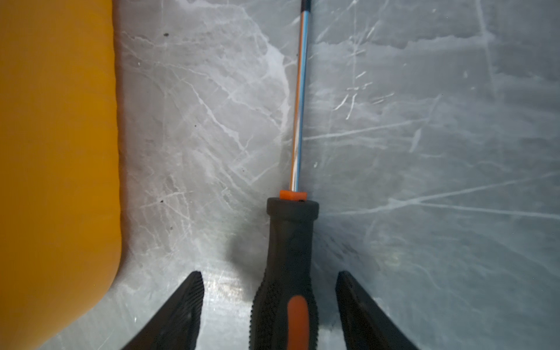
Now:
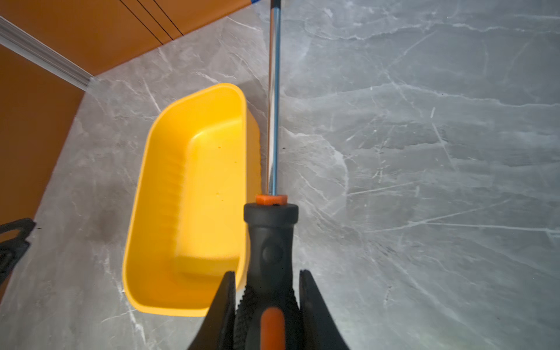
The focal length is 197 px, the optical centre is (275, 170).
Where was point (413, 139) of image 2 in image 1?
[428, 27]
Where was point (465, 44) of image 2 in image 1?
out of view
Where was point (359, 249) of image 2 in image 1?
hidden
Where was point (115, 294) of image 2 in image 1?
out of view
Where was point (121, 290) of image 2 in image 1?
out of view
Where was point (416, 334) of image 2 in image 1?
out of view
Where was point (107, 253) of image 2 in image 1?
out of view
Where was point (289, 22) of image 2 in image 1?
out of view
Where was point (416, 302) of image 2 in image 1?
hidden
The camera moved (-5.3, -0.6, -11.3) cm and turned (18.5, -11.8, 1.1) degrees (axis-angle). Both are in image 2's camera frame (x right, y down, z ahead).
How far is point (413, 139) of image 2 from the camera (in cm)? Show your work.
Same point in image 1: (428, 27)
Lens distortion: small, but non-square pixels can throw off triangulation
Depth by eye ≈ 20.8 cm
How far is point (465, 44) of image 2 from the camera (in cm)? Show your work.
Same point in image 1: out of view, so can't triangulate
Depth by eye ≈ 21.6 cm
